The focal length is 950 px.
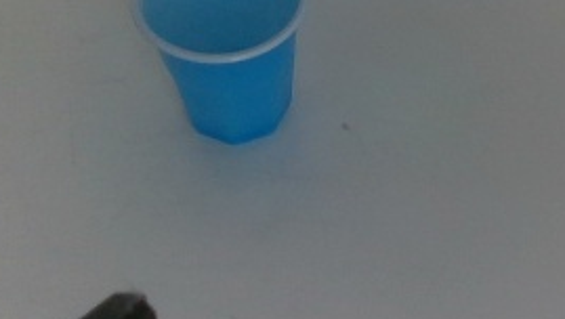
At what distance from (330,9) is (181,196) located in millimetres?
131

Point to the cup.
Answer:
(223,38)

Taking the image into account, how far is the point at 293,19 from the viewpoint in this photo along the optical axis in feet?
1.254

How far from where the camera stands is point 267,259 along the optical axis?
41.1cm

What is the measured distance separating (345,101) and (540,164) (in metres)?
0.098

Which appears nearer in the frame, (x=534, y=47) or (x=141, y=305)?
(x=141, y=305)

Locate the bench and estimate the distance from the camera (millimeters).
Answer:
[532, 210], 416 millimeters

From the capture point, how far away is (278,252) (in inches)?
16.25

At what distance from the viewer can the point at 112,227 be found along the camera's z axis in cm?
42.4

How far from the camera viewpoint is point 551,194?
0.421m

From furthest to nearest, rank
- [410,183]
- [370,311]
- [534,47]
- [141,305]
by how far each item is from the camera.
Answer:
[534,47]
[410,183]
[370,311]
[141,305]

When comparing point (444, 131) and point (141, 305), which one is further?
point (444, 131)

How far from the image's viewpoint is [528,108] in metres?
0.448

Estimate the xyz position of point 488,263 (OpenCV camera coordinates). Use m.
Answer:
(0.088, 0.045, 0.404)

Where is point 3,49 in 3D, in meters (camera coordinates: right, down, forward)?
(-0.136, -0.055, 0.485)

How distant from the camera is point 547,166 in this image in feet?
1.407

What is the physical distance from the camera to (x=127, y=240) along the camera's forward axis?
421 millimetres

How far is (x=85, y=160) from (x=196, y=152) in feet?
0.163

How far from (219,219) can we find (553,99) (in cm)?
17.0
